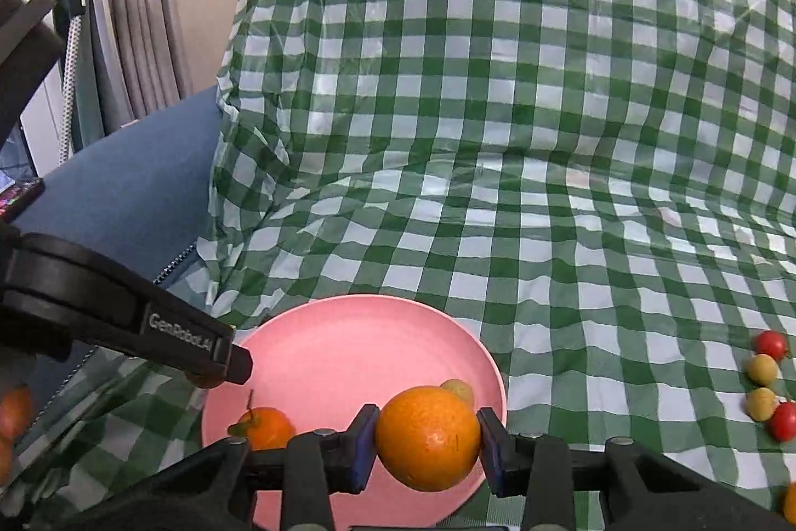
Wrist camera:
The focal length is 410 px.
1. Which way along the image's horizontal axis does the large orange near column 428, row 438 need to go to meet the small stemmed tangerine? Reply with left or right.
left
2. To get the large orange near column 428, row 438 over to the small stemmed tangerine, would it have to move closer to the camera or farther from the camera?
farther
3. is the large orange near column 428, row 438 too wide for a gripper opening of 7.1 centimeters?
no
